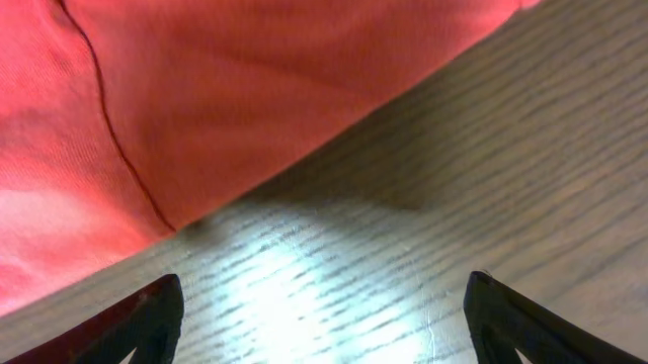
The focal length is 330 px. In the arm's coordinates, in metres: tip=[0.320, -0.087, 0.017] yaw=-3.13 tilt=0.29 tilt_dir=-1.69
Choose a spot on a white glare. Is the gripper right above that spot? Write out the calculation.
White glare: pixel (298, 298)
Where the gripper would land: (317, 262)
Offset right in the picture ~ -0.008 m
Offset up in the picture ~ -0.015 m
Picture right, in the arm's axes = (cos(yaw), sin(yaw)) = (cos(-3.13), sin(-3.13)) = (-1.000, -0.012)
Picture up, in the arm's axes = (-sin(yaw), cos(yaw)) = (0.012, -1.000)
Move = offset right * picture right + offset up * picture up = -0.008 * (-1.000, -0.012) + (-0.015) * (0.012, -1.000) = (0.008, 0.015) m
Goal = tip + move = (0.320, -0.087) + (0.008, 0.015) = (0.328, -0.072) m
Length of the move = sqrt(0.008**2 + 0.015**2) = 0.017 m
Lined up (within 0.02 m)? 0.017 < 0.02, so yes
